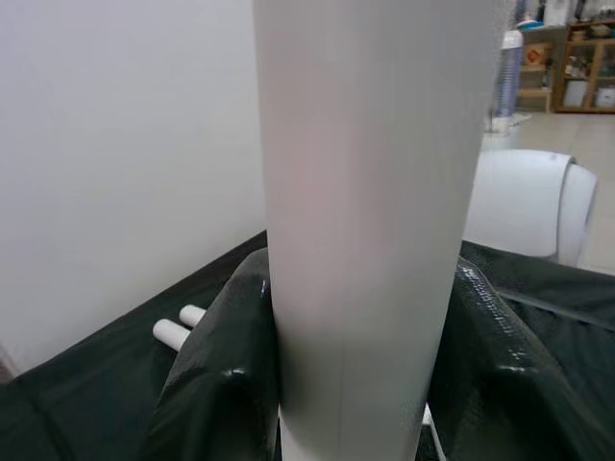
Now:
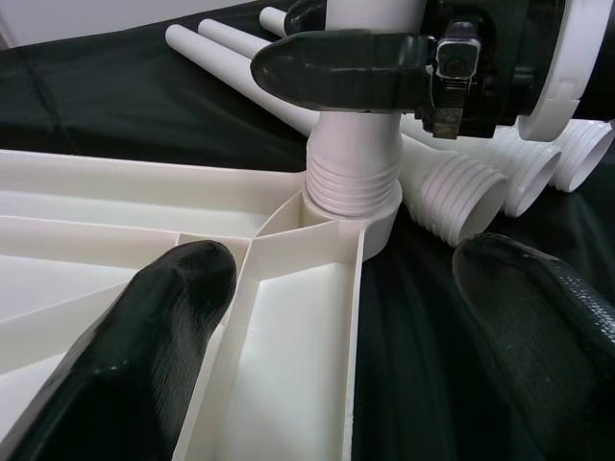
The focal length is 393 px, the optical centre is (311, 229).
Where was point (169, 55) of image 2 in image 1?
[156, 347]
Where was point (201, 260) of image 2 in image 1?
on the gripper
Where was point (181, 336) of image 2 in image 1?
on the gripper
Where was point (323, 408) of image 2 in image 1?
out of view
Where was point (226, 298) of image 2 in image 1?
on the gripper
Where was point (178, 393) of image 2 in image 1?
on the gripper
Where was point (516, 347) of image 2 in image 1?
on the gripper
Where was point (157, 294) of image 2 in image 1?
on the gripper
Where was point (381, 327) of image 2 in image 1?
out of view
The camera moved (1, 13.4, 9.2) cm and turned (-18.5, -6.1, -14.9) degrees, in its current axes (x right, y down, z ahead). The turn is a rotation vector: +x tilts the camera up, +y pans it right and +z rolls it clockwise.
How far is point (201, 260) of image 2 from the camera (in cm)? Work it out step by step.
In image 1: it moves with the camera, so can't triangulate
Estimated depth ≈ 8.5 cm
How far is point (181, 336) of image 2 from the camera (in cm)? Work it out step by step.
In image 1: it moves with the camera, so can't triangulate
Estimated depth ≈ 7.0 cm
